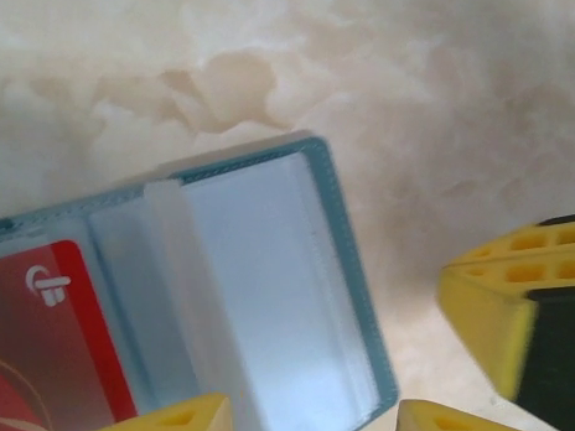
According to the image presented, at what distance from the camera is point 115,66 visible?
14.6cm

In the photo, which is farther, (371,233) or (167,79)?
(371,233)

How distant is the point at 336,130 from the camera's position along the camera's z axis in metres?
0.184

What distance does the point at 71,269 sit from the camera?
12.5 cm

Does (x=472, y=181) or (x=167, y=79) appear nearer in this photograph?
(x=167, y=79)

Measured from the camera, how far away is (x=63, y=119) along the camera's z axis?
0.138 meters

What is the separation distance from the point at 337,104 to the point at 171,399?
118 mm

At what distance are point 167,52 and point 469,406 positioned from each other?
0.184m

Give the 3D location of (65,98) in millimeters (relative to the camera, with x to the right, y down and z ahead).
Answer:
(-61, -32, 138)

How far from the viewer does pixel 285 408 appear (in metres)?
0.154

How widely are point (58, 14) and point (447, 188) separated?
0.158 meters

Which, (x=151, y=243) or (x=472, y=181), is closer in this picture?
(x=151, y=243)

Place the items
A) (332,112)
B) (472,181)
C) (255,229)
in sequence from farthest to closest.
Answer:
(472,181), (332,112), (255,229)

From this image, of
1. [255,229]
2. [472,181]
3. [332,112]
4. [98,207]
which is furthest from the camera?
[472,181]

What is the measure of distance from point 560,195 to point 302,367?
0.183 m

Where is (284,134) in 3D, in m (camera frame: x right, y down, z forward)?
(-0.001, -0.028, 0.173)

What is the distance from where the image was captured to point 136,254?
0.440ft

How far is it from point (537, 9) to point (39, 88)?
251mm

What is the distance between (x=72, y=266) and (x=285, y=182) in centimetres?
7.2

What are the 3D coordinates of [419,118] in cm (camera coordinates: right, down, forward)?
(5.6, -4.1, 20.7)

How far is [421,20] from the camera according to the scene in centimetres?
21.5

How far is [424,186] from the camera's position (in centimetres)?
20.4

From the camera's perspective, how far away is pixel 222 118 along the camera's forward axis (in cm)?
16.1
